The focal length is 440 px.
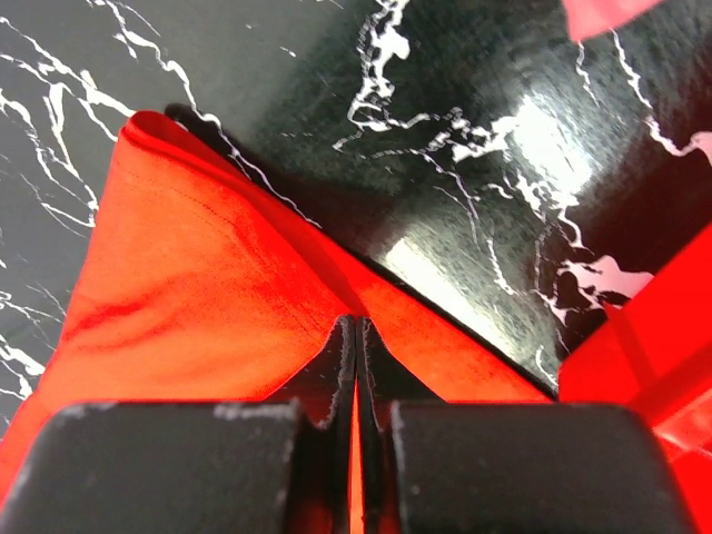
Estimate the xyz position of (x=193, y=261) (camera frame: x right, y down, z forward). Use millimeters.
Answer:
(-81, -5, 209)

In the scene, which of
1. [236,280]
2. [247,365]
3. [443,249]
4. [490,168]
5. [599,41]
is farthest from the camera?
[247,365]

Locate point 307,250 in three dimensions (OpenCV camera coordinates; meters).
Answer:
(-0.024, -0.009, 0.195)

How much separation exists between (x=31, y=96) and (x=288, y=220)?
0.133 m

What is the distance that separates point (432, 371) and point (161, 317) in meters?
0.144

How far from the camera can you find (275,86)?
0.170 metres

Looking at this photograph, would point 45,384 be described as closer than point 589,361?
No

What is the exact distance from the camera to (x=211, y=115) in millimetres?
182

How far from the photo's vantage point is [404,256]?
0.629 ft

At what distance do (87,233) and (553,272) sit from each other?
9.08 inches

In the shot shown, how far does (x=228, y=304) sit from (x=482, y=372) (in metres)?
0.128

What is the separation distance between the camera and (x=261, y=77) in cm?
17.0

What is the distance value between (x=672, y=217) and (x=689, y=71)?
0.050m

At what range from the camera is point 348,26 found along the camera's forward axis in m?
0.154

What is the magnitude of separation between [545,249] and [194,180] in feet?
0.489

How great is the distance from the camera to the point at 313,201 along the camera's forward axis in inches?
7.47

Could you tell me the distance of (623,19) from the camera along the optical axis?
13.5 centimetres

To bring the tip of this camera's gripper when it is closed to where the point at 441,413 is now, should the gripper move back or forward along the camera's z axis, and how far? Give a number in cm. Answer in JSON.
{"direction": "back", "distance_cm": 11.5}

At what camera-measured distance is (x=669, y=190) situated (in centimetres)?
15.5

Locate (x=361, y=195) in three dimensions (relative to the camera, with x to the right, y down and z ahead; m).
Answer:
(0.000, -0.032, 0.183)

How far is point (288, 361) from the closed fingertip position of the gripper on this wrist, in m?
0.087

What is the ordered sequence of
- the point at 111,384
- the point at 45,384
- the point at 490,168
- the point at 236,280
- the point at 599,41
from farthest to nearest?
the point at 45,384 > the point at 111,384 > the point at 236,280 > the point at 490,168 > the point at 599,41

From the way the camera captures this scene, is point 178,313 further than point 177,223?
Yes

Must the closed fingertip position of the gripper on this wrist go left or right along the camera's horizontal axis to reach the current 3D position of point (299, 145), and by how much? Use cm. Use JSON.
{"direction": "left", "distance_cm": 2.3}

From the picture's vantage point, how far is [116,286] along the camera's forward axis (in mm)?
229

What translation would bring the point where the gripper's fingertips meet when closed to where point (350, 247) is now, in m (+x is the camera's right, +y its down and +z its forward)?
(-0.002, -0.030, 0.047)

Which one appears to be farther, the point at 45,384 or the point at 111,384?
the point at 45,384
